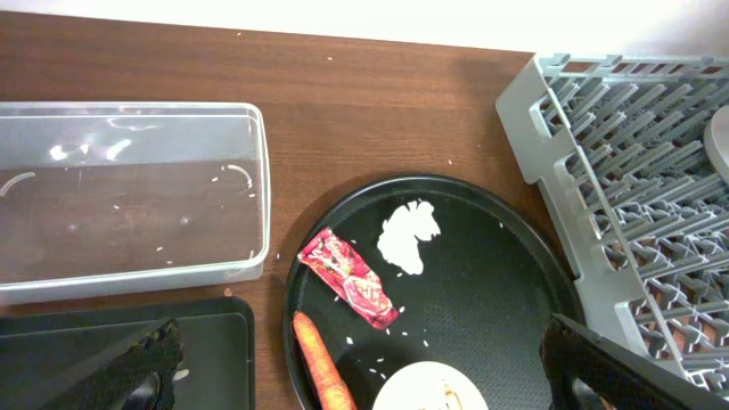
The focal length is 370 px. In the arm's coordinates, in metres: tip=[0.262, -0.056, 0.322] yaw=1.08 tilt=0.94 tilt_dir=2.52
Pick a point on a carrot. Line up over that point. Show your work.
Carrot: pixel (320, 365)
Going straight down, the gripper lands at: (307, 379)
Offset right in the image ~ 0.012 m
Offset up in the image ~ 0.013 m
Image right, in the arm's axes = (cos(yaw), sin(yaw)) = (cos(1.08), sin(1.08)) = (0.471, 0.882)
Image up, in the arm's axes = (-sin(yaw), cos(yaw)) = (-0.882, 0.471)
Move = offset right * image right + offset up * image up = 0.012 * (0.471, 0.882) + 0.013 * (-0.882, 0.471) = (-0.006, 0.017) m
Target = tip + move = (0.262, -0.056) + (-0.006, 0.017) = (0.256, -0.039) m
Distance to move = sqrt((-0.006)**2 + 0.017**2) = 0.018 m
Lined up to begin with (within 0.02 m)? 0.018 < 0.02, so yes
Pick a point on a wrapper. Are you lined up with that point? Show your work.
Wrapper: pixel (351, 277)
Going straight down, the gripper lands at: (307, 379)
Offset right in the image ~ 0.041 m
Offset up in the image ~ 0.107 m
Image right, in the arm's axes = (cos(yaw), sin(yaw)) = (cos(1.08), sin(1.08)) = (0.471, 0.882)
Image up, in the arm's axes = (-sin(yaw), cos(yaw)) = (-0.882, 0.471)
Move = offset right * image right + offset up * image up = 0.041 * (0.471, 0.882) + 0.107 * (-0.882, 0.471) = (-0.075, 0.087) m
Target = tip + move = (0.262, -0.056) + (-0.075, 0.087) = (0.187, 0.031) m
Distance to move = sqrt((-0.075)**2 + 0.087**2) = 0.115 m
Lined up (within 0.02 m)? 0.115 >= 0.02, so no
